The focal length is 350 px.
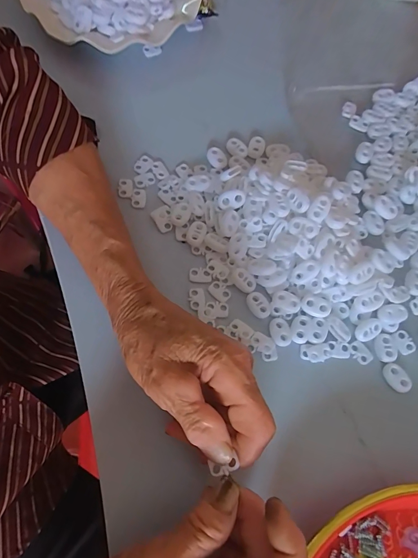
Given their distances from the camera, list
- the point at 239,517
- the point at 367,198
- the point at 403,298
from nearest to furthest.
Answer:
the point at 239,517
the point at 403,298
the point at 367,198

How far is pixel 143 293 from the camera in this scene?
221 millimetres

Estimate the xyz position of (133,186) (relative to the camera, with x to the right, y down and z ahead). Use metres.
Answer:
(-0.070, -0.079, 0.313)

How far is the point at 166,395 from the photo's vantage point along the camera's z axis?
0.182 metres

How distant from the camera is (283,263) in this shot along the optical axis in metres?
0.290

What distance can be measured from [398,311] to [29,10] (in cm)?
42.3

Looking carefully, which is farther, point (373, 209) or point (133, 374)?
point (373, 209)

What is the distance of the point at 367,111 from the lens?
36.9 centimetres

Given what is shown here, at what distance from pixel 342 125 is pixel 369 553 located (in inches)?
13.88

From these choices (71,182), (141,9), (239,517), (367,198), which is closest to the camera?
(239,517)

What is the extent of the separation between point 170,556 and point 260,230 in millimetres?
230

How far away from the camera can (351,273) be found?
28.2cm

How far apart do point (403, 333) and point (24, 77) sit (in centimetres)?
34.2

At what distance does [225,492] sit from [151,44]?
1.273 feet

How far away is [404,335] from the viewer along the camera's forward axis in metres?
0.289

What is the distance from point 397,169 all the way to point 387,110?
0.076 m

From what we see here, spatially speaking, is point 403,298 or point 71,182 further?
point 403,298

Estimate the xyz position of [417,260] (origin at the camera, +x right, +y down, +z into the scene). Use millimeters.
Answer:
(162, -11, 306)

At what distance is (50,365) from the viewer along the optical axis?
38.1cm

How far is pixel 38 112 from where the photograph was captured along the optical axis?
259 mm

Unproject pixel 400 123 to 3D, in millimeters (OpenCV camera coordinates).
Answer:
(175, -141, 375)

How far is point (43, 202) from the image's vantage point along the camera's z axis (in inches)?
10.05

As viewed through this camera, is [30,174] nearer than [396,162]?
Yes
